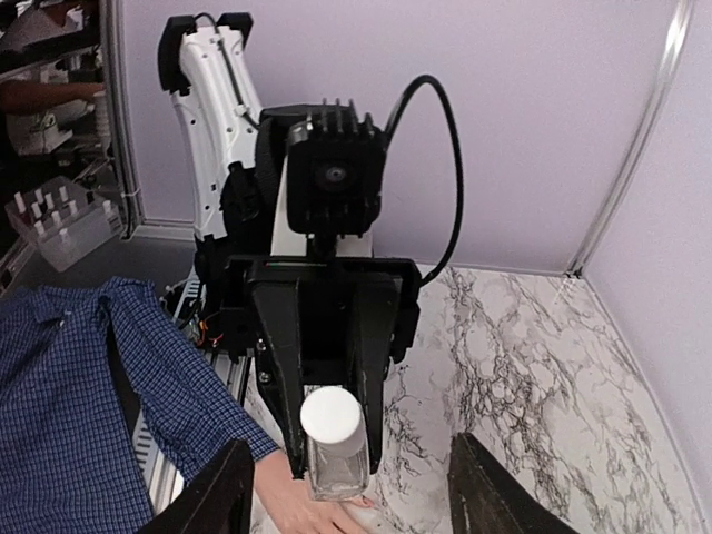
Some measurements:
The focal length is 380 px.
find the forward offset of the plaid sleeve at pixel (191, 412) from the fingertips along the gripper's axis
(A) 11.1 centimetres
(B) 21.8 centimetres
B
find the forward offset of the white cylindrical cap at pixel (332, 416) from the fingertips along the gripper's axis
0.5 centimetres
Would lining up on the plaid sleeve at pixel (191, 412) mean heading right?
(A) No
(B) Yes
A
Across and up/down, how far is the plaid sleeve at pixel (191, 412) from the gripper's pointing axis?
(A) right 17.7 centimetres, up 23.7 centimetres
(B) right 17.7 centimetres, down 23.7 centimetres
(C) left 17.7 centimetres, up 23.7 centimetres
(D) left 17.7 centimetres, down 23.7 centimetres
D
